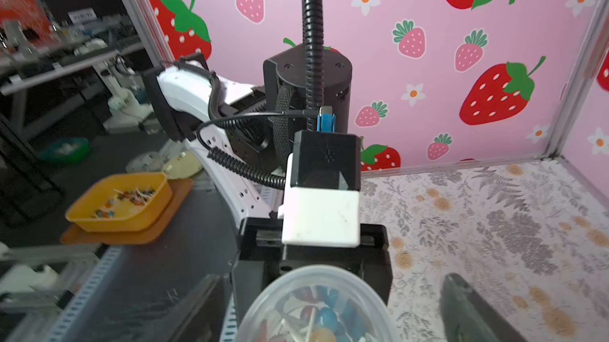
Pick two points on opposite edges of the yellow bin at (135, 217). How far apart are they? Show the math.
Real span ≈ 26.3 cm
Edges: (72, 205), (170, 200)
Span in the image = sqrt((170 - 72)^2 + (205 - 200)^2) = 98 px
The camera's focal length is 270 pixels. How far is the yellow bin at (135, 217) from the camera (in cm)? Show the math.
Depth = focal length * real span / span in the image = 270 * 26.3 / 98 = 72.5 cm
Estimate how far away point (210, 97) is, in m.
0.33
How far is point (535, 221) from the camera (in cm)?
61.3
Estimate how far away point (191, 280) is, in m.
0.60
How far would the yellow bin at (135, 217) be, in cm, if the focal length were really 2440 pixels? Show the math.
Depth = focal length * real span / span in the image = 2440 * 26.3 / 98 = 654.8 cm
